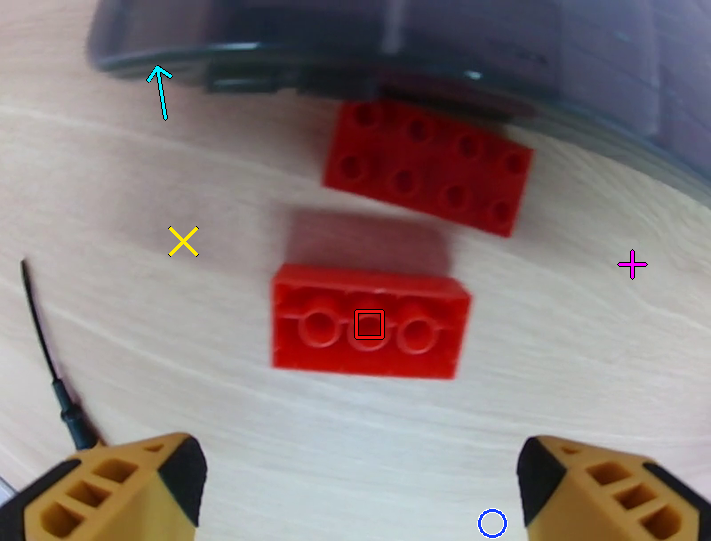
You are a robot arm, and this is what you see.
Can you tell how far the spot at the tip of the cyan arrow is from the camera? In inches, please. 2.5 inches
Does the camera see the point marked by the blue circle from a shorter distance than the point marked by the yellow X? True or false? false
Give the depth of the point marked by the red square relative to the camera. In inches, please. 4.9 inches
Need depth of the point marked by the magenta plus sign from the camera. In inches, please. 5.5 inches
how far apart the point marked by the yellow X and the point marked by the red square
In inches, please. 3.0 inches
